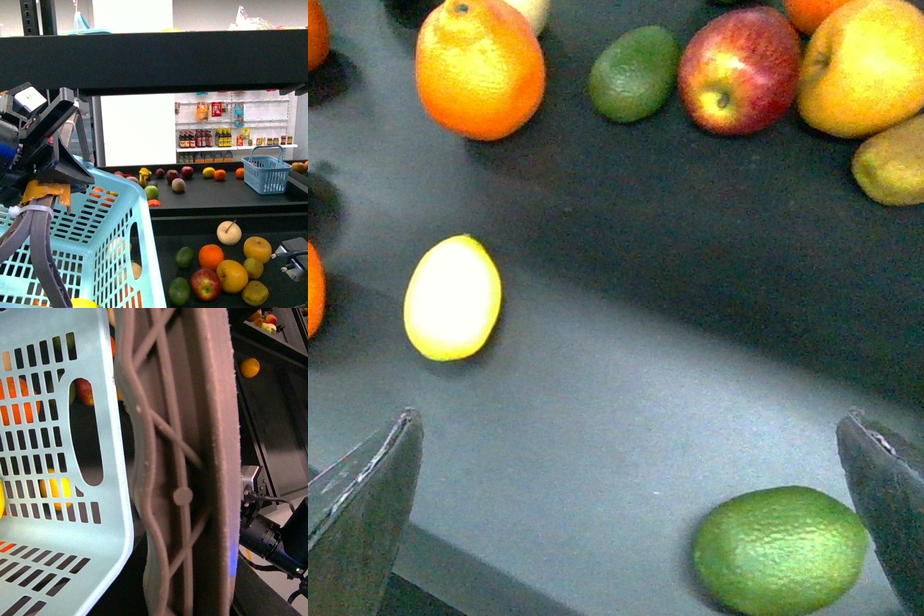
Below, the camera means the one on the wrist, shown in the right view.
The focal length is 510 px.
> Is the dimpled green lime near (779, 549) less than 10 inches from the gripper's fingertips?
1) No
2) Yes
2
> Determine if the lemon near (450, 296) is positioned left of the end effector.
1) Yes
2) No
1
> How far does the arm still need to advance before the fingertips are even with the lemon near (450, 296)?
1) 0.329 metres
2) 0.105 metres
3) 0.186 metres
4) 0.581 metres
3
